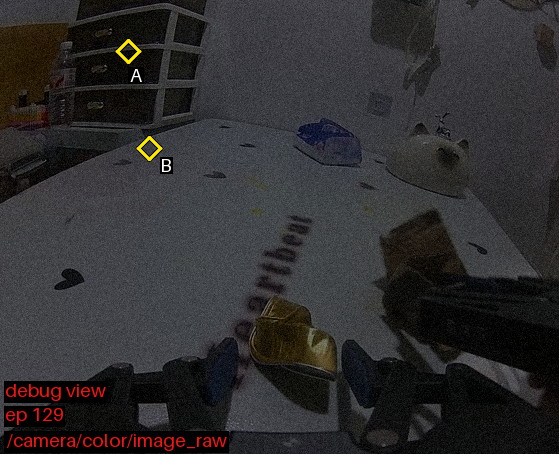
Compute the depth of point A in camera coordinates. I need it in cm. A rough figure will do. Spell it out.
Fifty-seven centimetres
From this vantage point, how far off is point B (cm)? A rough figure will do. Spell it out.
Fifty centimetres
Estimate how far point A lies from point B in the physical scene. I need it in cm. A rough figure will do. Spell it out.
Thirty centimetres
